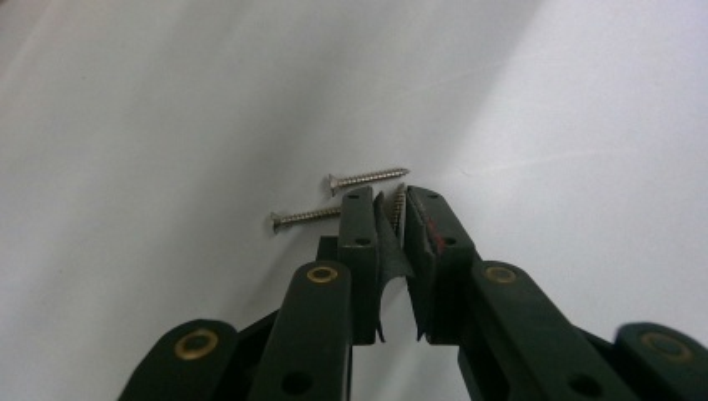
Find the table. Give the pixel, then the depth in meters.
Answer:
[585, 126], 0.113 meters

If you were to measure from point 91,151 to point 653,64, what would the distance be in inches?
7.04

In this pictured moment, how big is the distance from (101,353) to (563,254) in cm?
14.5

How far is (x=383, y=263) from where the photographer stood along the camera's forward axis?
0.268 feet

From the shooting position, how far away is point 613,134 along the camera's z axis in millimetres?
112

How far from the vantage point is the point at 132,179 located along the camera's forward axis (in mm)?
112

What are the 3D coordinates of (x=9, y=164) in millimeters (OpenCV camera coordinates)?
(-108, -11, 113)

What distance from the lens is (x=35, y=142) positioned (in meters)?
0.113

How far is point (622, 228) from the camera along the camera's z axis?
0.365 ft

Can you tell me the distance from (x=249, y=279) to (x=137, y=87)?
70mm

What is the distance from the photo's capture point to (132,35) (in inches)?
4.49

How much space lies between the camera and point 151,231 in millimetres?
112

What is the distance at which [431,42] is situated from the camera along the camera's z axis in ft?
0.373

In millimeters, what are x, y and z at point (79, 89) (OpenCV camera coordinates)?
(-87, -35, 113)

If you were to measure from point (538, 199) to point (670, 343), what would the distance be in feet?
0.201
